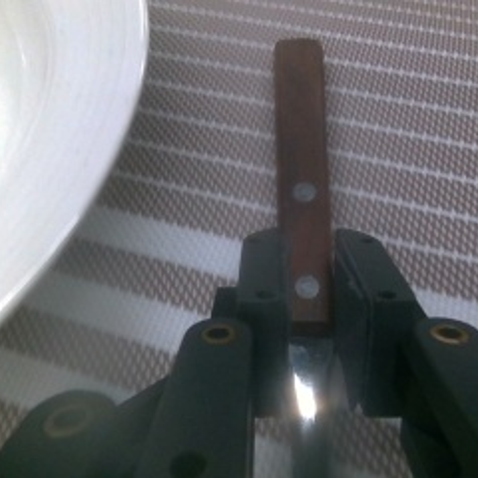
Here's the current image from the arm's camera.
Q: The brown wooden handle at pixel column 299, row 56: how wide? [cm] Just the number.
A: 1.1
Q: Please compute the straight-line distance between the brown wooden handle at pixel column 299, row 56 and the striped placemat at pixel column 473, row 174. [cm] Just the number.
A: 6.0
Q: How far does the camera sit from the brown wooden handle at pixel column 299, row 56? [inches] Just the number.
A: 4.8
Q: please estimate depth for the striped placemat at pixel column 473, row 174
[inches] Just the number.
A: 4.9
